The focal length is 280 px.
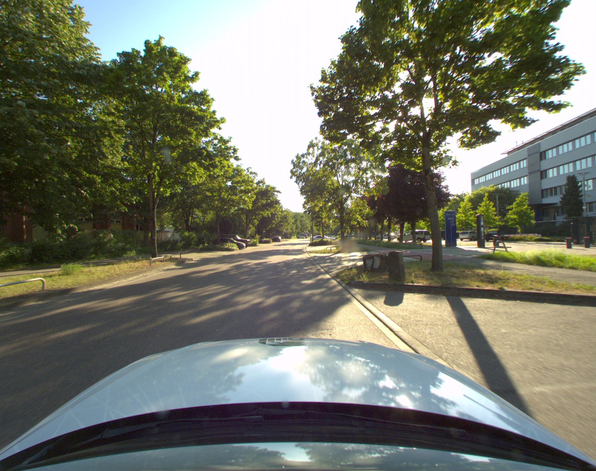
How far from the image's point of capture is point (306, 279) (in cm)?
945

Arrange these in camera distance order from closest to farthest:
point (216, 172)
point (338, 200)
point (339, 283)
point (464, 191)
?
point (339, 283)
point (216, 172)
point (338, 200)
point (464, 191)

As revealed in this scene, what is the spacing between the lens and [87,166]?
520 inches

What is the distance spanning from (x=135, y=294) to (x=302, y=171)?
18668 millimetres

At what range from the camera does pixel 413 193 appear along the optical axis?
103ft

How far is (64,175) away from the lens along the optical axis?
1253cm

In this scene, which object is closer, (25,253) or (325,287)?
(325,287)

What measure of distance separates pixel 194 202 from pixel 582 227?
39631 mm

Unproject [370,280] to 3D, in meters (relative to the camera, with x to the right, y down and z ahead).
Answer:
(2.02, 1.25, 8.19)

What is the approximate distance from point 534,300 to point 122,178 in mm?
19732

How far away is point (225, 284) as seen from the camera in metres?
8.39

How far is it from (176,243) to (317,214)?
20.7 meters

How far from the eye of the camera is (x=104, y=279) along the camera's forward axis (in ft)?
30.6

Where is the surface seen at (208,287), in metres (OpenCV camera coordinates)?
(-2.60, 1.49, 7.99)

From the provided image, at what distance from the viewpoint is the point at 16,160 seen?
9.73 metres

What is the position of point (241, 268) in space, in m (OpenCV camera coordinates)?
(-2.55, 1.46, 12.40)

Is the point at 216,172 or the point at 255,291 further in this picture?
the point at 216,172

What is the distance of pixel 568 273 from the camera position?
862 cm

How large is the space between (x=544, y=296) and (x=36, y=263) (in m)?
20.5

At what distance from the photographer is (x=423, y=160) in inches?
379

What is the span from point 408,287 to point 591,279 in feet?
14.5

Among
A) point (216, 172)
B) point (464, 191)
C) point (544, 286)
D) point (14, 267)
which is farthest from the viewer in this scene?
point (464, 191)

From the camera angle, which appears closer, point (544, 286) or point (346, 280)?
point (544, 286)
